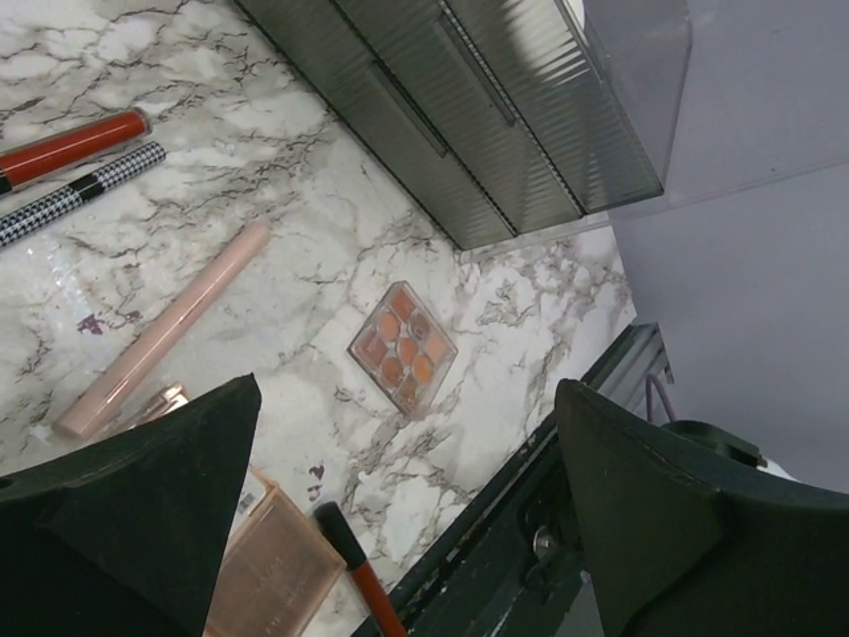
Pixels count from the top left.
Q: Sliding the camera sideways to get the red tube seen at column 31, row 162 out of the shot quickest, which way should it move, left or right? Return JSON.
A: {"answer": "right"}
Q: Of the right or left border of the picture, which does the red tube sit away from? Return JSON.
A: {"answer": "right"}
